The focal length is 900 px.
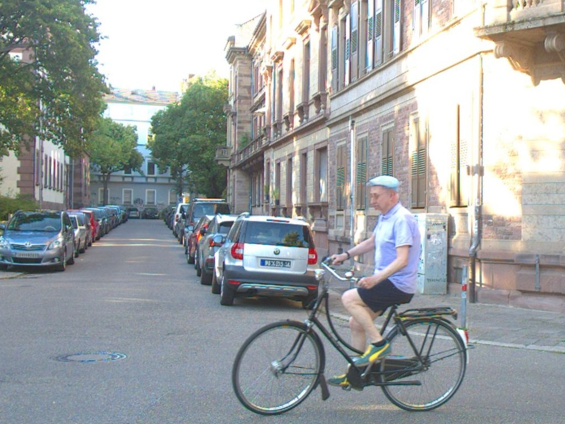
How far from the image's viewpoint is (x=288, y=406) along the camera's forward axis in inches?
269

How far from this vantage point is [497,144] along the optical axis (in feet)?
54.5

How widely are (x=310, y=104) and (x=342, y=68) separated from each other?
16.5 ft

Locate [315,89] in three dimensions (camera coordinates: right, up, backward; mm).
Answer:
(1264, 4402, -33904)

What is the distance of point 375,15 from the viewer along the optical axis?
83.2 ft

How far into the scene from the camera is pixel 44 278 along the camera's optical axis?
2235cm

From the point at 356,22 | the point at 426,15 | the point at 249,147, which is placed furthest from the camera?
the point at 249,147

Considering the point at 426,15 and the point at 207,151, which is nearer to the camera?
the point at 426,15

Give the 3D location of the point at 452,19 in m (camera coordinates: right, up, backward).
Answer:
(3.59, 3.88, -18.74)

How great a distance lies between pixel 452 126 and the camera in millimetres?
18754

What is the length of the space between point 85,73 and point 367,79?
12407 millimetres

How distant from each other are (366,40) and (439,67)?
8.20 m

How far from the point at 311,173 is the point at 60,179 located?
4451cm

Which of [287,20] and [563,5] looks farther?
[287,20]

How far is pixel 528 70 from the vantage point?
51.7 feet

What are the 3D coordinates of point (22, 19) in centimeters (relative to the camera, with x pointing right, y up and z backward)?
(-958, 679, -3443)

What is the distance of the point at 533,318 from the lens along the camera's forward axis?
47.2 ft

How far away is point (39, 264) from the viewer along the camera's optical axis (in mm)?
25171

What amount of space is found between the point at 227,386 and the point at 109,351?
9.43 feet

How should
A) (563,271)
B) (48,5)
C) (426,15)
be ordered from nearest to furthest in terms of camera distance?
(563,271) → (426,15) → (48,5)

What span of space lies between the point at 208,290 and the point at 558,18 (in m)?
9.38

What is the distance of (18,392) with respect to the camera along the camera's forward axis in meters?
7.63
